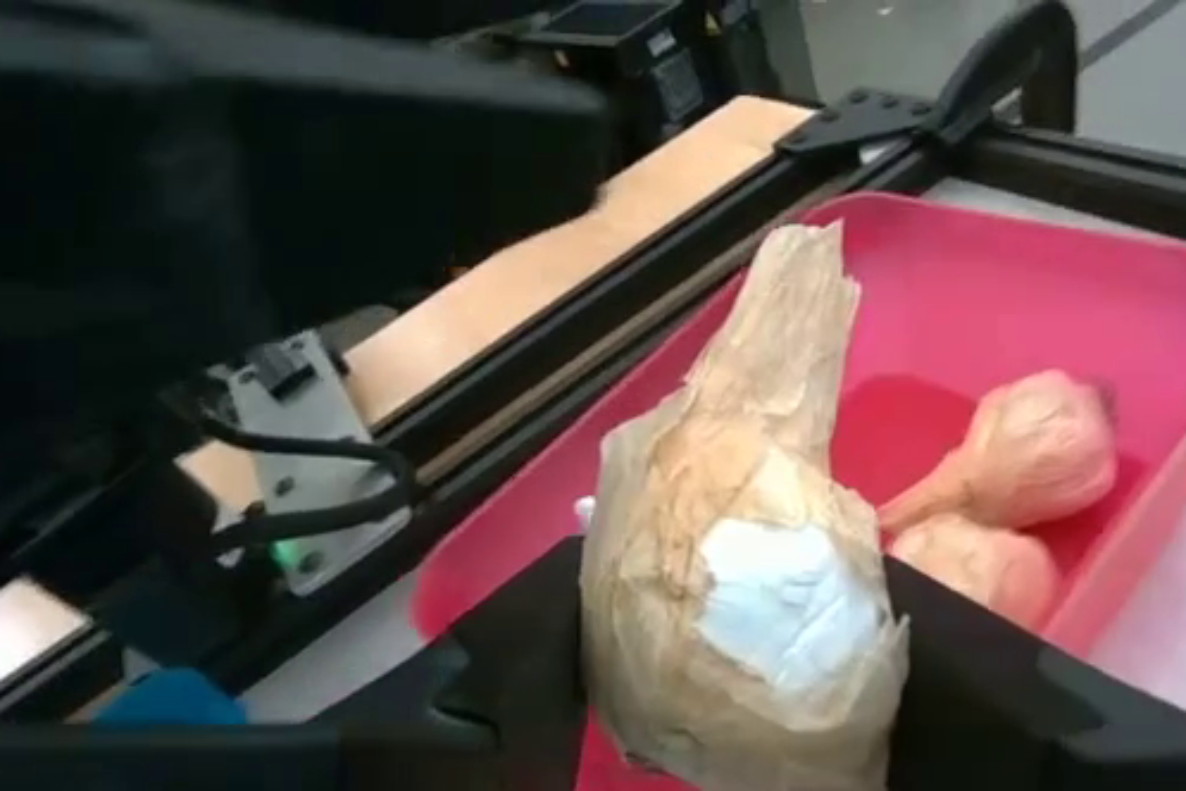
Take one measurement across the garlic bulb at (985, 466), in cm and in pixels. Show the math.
Physical size ≈ 5.6 cm
Edges: (899, 495), (1111, 425)
Apparent size = √((1111 − 899)² + (495 − 425)²) = 223 px
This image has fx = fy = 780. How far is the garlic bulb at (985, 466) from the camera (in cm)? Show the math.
Depth = focal length × physical size ÷ apparent size = 780 × 5.6 ÷ 223 = 19.6 cm
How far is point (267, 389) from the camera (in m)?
0.38
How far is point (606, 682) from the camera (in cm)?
8.5
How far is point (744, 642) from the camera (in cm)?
7.7
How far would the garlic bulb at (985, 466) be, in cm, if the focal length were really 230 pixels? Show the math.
Depth = focal length × physical size ÷ apparent size = 230 × 5.6 ÷ 223 = 5.8 cm
